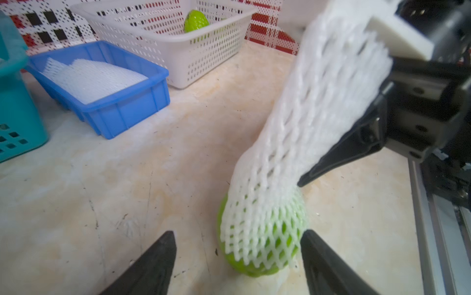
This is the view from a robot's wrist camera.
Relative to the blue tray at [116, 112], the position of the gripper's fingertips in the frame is lower.
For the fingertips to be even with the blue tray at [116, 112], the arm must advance 0.167 m.
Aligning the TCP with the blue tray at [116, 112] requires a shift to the left.
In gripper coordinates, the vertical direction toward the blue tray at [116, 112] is up.
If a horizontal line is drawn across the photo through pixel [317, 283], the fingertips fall above it.
